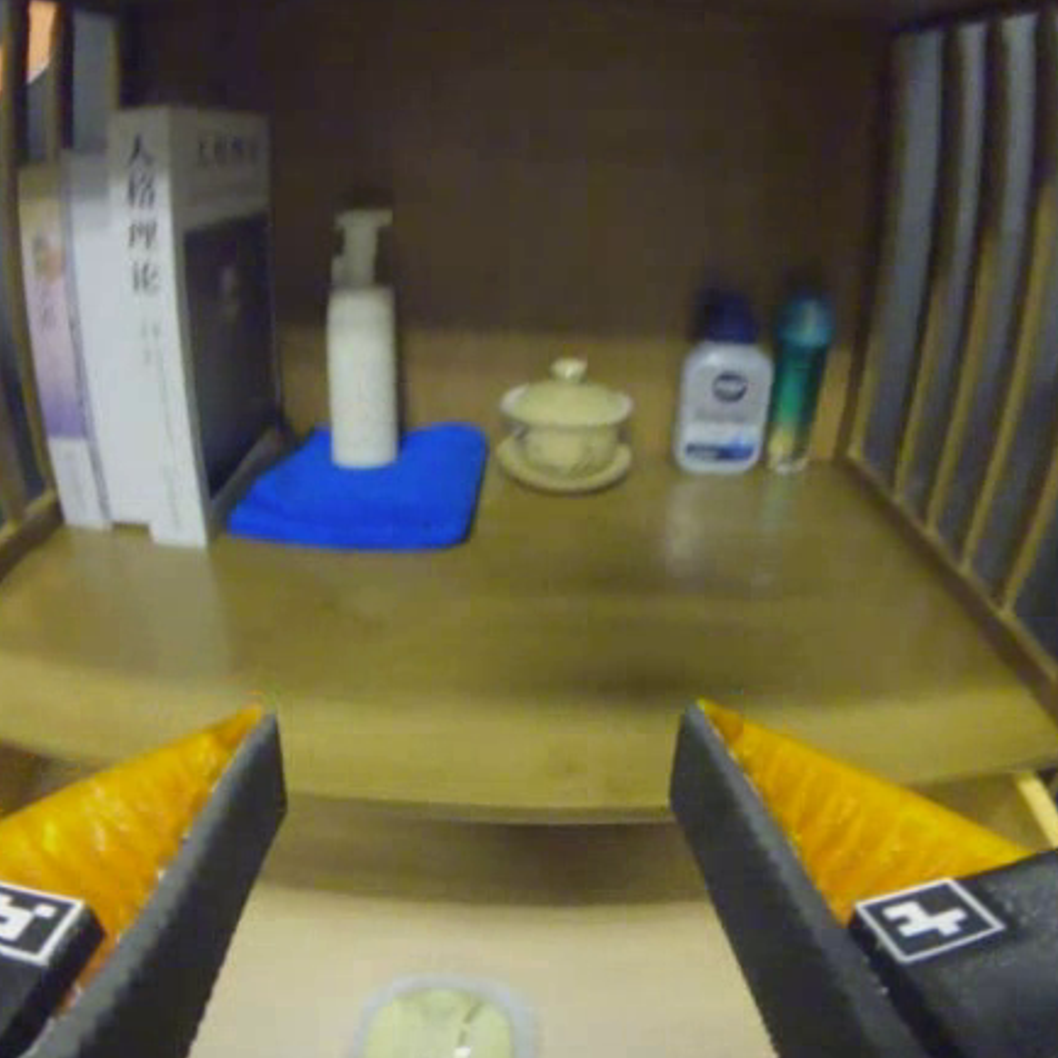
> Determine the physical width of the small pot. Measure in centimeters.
About 7.5 cm.
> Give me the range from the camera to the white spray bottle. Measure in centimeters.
About 51.9 cm.
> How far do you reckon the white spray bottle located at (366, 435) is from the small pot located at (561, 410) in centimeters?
About 12.9 cm.
